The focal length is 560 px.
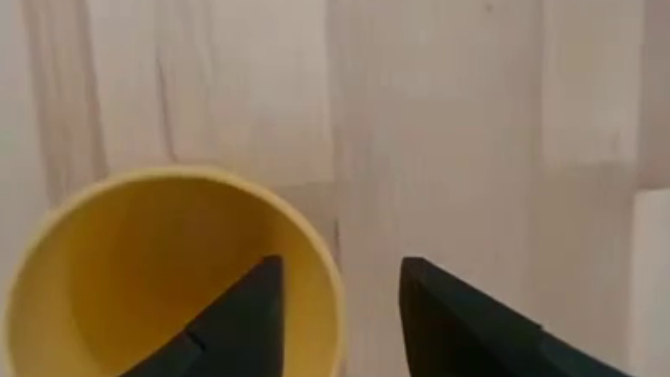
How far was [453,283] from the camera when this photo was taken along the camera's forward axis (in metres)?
0.094

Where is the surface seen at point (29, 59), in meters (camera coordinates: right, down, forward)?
(-0.117, -0.050, 0.204)

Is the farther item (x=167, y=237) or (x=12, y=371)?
(x=167, y=237)

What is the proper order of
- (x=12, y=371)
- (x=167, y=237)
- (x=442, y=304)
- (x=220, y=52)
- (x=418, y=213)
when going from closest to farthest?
(x=442, y=304) → (x=12, y=371) → (x=167, y=237) → (x=220, y=52) → (x=418, y=213)

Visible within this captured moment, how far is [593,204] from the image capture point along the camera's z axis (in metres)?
0.264

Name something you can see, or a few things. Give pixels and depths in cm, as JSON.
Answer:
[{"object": "cup", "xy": [136, 292], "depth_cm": 18.9}]

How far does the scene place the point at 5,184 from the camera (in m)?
0.210

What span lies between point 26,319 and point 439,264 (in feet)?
0.570

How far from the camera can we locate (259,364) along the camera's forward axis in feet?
0.262

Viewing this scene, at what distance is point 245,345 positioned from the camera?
69 millimetres

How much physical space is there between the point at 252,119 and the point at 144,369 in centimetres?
17.2

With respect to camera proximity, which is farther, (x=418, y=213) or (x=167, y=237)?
(x=418, y=213)

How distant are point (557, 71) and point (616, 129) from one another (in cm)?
4.0

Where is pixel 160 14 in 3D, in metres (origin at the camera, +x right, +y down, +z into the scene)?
(-0.068, -0.068, 0.212)

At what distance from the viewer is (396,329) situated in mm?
255

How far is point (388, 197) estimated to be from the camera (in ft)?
0.798

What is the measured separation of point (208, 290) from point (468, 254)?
0.392 ft

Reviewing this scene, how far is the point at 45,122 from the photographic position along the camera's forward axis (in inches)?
8.25
